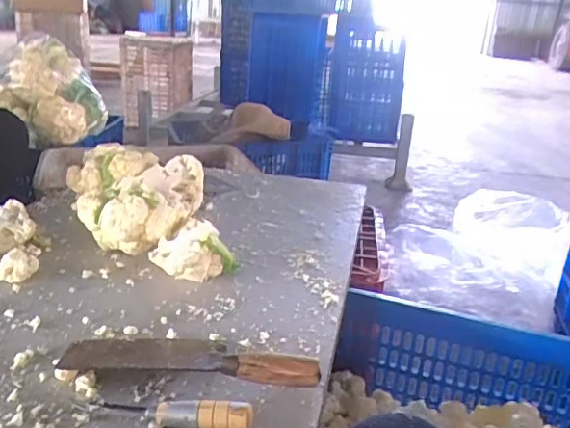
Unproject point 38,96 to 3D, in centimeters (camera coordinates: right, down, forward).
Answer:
(-66.5, -31.5, 141.3)

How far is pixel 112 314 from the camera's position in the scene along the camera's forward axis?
65.8 cm

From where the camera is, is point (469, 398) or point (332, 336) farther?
point (469, 398)

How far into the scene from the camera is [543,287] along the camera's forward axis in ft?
4.254

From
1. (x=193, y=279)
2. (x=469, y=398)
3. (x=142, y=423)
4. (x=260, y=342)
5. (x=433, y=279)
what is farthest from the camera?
(x=433, y=279)

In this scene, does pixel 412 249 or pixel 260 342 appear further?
pixel 412 249

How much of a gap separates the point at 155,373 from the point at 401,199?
1.830 metres

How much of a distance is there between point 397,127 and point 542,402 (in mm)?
2076

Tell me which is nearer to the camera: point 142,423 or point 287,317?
point 142,423

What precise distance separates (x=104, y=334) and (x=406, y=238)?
36.59 inches

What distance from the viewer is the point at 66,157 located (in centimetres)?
132.6

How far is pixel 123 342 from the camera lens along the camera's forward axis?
59.9 centimetres

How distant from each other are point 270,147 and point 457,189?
4.176 feet

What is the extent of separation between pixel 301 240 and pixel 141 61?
1978 millimetres

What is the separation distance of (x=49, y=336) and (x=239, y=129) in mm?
1063

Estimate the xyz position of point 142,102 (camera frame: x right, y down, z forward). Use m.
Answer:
(-0.625, -0.485, 2.309)

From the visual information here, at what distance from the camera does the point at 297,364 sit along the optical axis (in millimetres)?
546

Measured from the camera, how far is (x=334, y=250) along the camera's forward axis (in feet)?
2.833

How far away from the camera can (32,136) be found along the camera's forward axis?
4.737ft

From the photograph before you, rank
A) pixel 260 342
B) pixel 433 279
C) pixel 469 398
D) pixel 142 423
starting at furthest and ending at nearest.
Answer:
pixel 433 279 → pixel 469 398 → pixel 260 342 → pixel 142 423

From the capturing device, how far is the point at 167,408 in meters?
0.493

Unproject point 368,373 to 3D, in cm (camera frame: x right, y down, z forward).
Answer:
(12.9, 24.8, 84.9)

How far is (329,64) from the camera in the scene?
2091 millimetres
